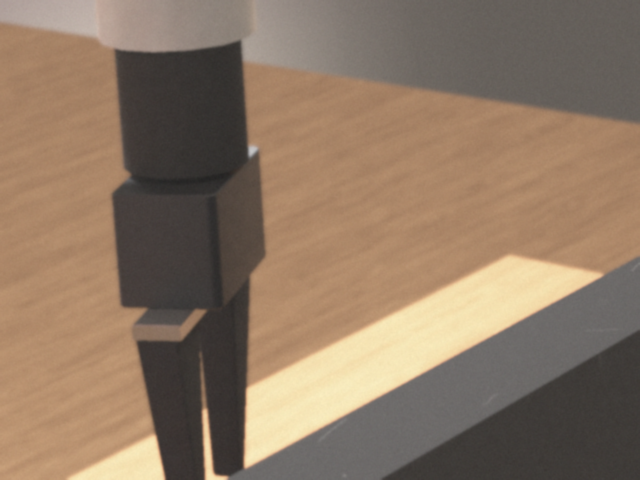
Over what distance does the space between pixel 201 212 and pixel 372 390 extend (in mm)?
1108

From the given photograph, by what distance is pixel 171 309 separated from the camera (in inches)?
38.18

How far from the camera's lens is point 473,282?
7.461ft

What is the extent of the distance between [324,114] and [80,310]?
4.169 feet

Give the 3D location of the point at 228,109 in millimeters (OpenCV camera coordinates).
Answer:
(-32, -46, 967)

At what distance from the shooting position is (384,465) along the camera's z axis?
1.372 feet

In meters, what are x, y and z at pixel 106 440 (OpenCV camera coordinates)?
(-0.331, 0.311, 4.259)

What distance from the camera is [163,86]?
3.140ft

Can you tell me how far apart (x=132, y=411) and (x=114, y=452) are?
16.6 centimetres

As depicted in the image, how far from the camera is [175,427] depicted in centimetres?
97.3

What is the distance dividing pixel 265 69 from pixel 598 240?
57.63 inches

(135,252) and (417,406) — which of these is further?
(135,252)

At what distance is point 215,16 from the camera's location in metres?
0.949

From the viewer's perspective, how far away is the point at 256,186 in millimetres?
1009

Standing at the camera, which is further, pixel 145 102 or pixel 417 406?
pixel 145 102

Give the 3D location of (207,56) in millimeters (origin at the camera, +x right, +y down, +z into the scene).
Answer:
(-39, -64, 957)

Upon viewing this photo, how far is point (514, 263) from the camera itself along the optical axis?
91.15 inches

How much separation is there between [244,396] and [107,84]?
5.253 meters

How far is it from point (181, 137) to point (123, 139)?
26 mm

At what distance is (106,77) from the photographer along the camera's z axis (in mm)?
6322
